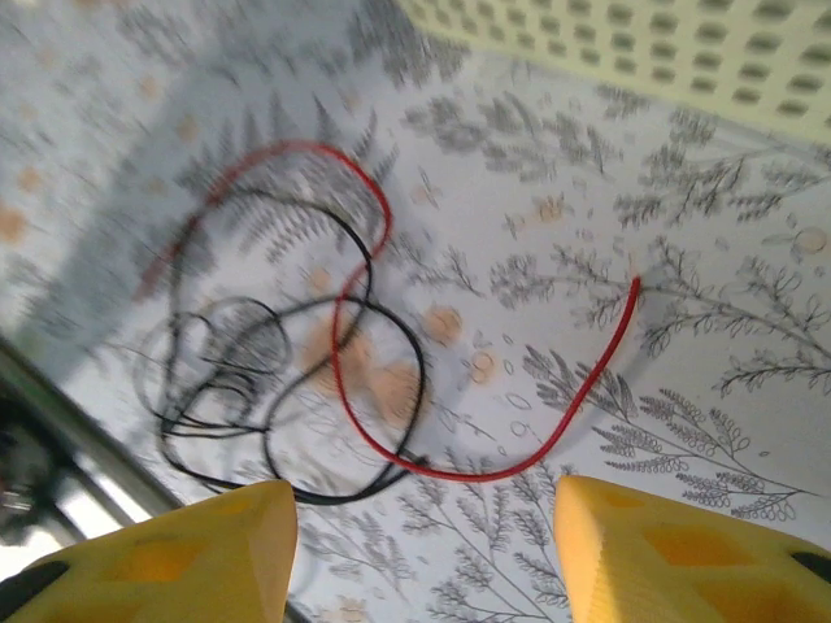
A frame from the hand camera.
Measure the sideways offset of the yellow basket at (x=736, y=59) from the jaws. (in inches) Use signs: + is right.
+4.0

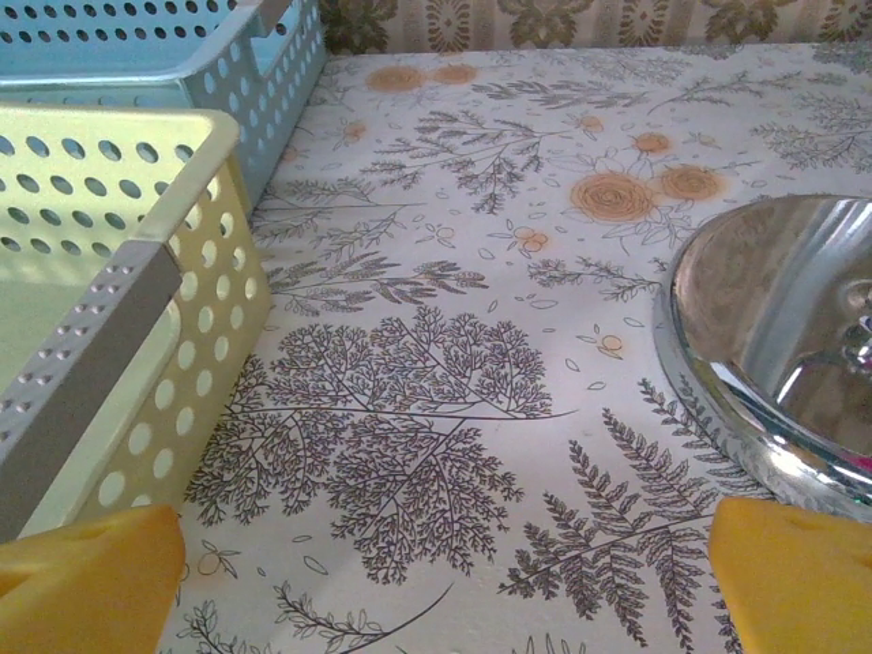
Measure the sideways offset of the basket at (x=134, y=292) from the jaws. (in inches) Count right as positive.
-2.8

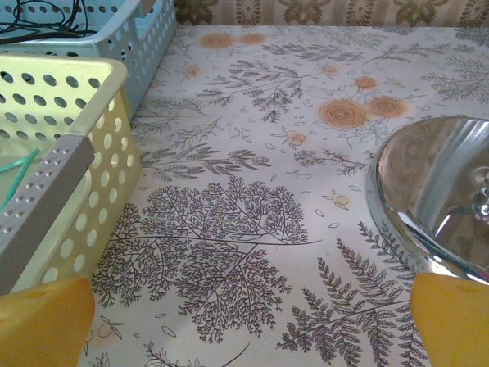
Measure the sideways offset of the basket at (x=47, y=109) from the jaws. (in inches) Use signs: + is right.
-5.2

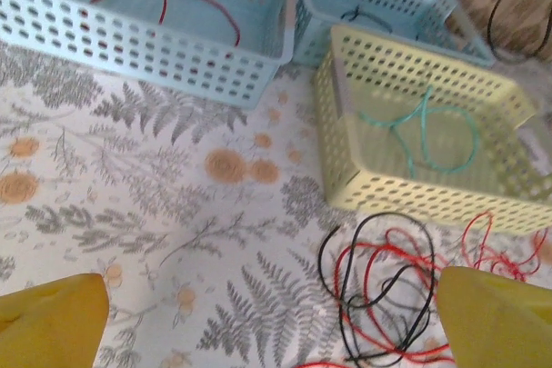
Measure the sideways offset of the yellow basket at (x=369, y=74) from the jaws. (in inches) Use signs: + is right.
+5.3

